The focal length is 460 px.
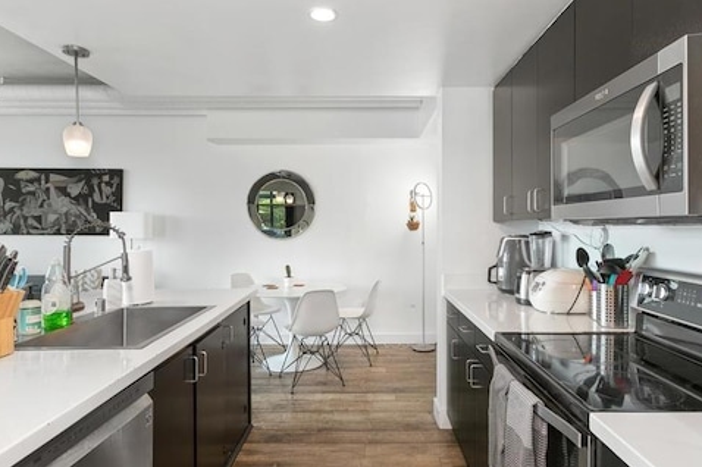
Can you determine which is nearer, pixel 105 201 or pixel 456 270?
pixel 456 270

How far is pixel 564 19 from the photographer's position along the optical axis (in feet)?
6.42

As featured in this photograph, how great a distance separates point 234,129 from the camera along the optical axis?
15.1 feet

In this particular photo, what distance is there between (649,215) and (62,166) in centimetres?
563

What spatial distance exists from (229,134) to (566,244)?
3292mm

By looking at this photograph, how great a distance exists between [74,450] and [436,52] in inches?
91.0

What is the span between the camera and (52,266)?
73.0 inches

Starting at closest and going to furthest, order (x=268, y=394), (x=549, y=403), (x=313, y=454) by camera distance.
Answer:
(x=549, y=403) → (x=313, y=454) → (x=268, y=394)

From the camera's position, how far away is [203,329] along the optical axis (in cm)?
196

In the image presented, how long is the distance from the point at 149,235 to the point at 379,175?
2496 millimetres

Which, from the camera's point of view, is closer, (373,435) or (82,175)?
(373,435)

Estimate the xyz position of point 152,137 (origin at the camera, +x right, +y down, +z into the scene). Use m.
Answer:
(-2.15, -1.03, 5.16)

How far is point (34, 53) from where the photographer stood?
12.4 feet

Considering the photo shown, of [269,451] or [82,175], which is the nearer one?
[269,451]

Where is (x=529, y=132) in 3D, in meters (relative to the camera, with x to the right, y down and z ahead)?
(0.92, -0.52, 2.37)

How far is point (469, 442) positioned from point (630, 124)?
169cm

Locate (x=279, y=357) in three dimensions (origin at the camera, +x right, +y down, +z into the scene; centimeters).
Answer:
(-70, 123, 455)

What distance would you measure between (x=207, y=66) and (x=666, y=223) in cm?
249

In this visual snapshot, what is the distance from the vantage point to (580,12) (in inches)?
70.9

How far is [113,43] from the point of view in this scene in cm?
246

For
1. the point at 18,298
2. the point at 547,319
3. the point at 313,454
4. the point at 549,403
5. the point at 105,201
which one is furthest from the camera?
the point at 105,201

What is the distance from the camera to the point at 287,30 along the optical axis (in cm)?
227

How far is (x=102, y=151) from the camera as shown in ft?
16.9
